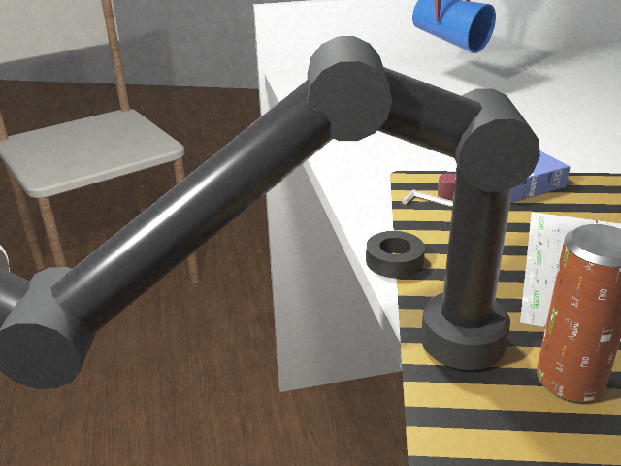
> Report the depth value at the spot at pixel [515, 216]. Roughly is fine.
750 mm
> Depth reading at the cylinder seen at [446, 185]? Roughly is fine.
779 mm
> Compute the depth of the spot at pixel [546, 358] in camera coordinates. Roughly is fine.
506 mm
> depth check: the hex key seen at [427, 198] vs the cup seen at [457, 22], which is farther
the cup
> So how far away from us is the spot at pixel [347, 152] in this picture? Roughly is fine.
912 mm
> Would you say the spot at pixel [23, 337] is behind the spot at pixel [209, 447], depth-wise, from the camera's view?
no
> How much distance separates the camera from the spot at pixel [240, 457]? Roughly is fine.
1492 mm
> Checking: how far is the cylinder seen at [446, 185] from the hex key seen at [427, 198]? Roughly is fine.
27 mm
